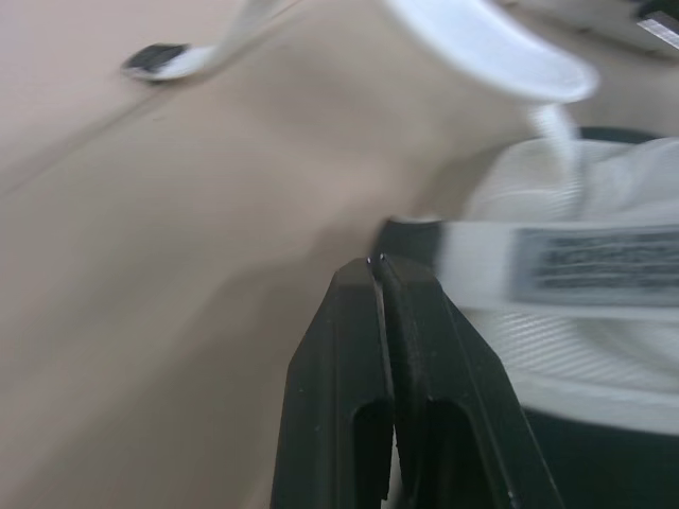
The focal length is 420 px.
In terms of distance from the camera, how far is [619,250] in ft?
0.276

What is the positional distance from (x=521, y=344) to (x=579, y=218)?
1.35 inches

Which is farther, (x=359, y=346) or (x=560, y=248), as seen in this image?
(x=560, y=248)

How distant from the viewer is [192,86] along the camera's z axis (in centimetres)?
14.1

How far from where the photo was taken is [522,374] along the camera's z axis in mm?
86

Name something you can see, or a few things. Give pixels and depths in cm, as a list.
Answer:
- labelled strap (590,266): 8.6 cm

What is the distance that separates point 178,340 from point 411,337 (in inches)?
2.18

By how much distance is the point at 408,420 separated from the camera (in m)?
0.062

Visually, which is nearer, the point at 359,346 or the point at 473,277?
the point at 359,346

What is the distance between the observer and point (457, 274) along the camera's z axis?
0.092m

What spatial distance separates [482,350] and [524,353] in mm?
27

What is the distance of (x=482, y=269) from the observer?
0.090 meters

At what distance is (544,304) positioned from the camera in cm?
8.4

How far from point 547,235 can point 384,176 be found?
0.064 m

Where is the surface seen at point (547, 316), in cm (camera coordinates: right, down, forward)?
(4.1, 1.3, 8.6)

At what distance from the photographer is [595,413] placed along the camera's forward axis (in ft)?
0.278

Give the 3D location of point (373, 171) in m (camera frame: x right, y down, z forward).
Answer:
(0.010, -0.027, 0.140)
